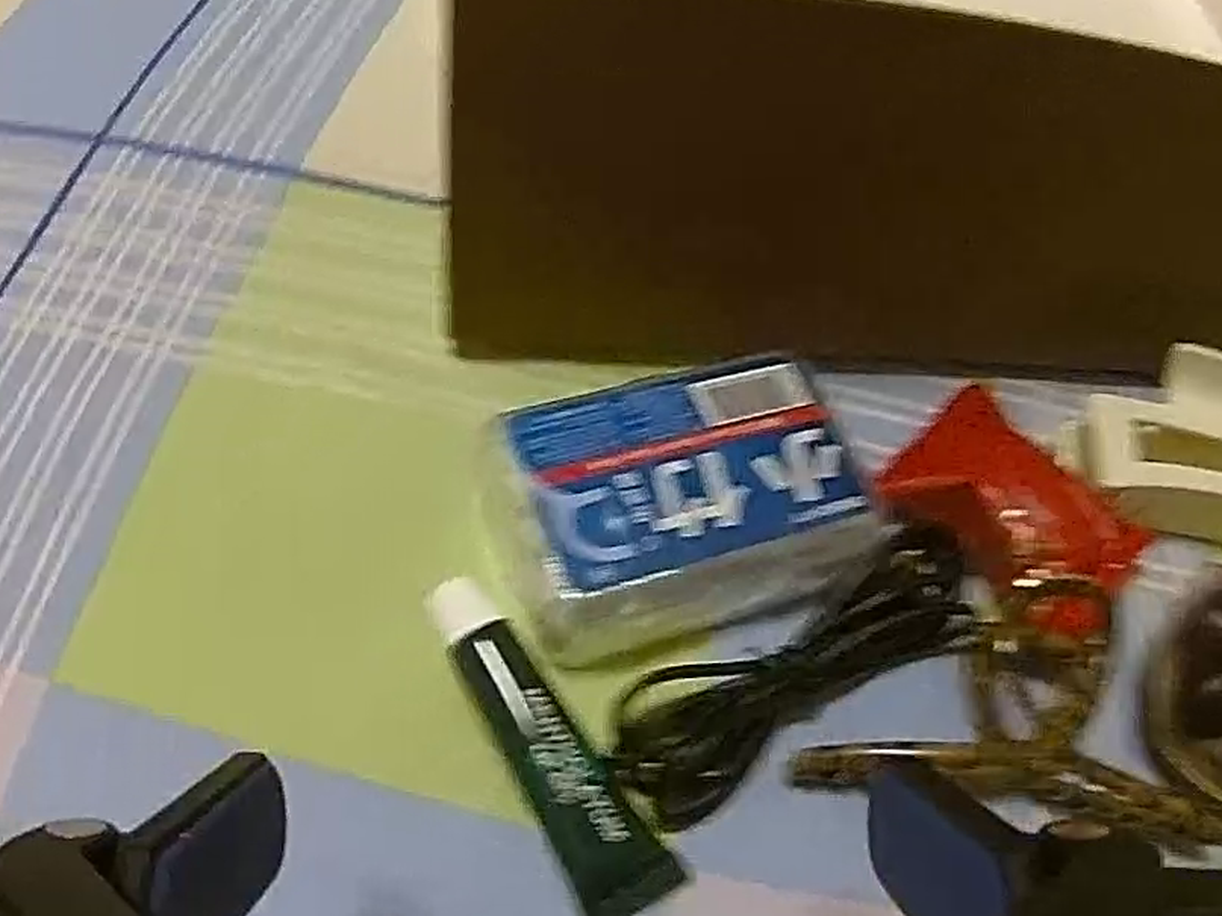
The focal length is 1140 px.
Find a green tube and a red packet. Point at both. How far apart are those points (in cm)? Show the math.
Green tube: at (603, 844), depth ≈ 22.9 cm
Red packet: at (1024, 515), depth ≈ 26.5 cm
Gap across the image ≈ 12.5 cm
Depth gap = 26.5 − 22.9 = 3.6 cm
Straight-line distance = √(gap across the image² + depth gap²) = √(12.5² + 3.6²) = 13.0 cm
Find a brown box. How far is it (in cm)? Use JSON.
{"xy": [872, 17], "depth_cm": 20.9}
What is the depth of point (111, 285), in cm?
30.5
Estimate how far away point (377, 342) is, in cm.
30.4
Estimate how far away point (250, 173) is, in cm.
33.2
